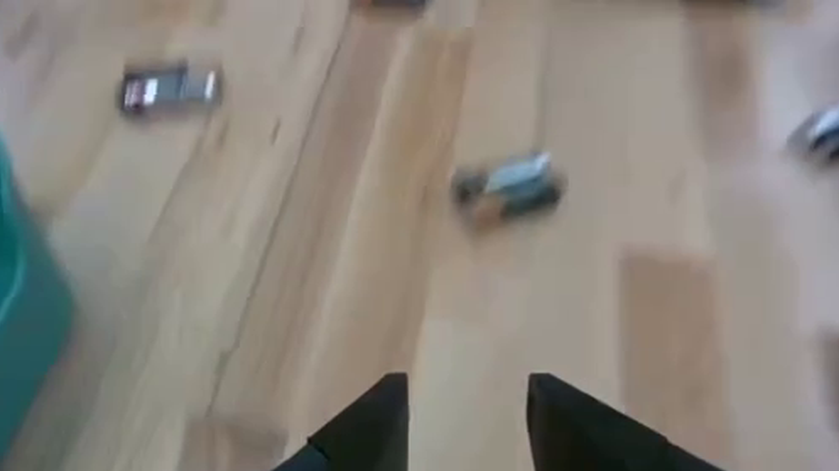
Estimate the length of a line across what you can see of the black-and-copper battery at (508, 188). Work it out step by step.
Real size ~ 2.8 cm
Edges: (503, 162), (515, 216)
Size in the image = sqrt((515 - 503)**2 + (216 - 162)**2) = 55 px
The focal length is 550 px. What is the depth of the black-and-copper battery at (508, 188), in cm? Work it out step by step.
Distance = focal length * real size / size in the image = 550 * 2.8 / 55 = 28.0 cm
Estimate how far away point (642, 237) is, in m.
0.270
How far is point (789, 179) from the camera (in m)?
0.297
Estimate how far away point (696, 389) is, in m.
0.232
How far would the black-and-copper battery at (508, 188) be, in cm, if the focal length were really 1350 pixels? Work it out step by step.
Distance = focal length * real size / size in the image = 1350 * 2.8 / 55 = 68.7 cm
